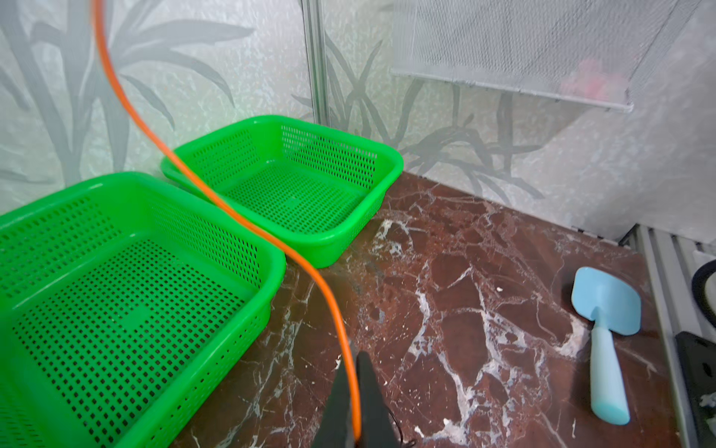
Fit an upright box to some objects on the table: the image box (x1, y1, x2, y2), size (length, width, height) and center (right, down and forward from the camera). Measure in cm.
light blue scoop: [572, 267, 641, 425], [19.5, 6.9, 3.2], [29.4, 12.4, 29.7] cm

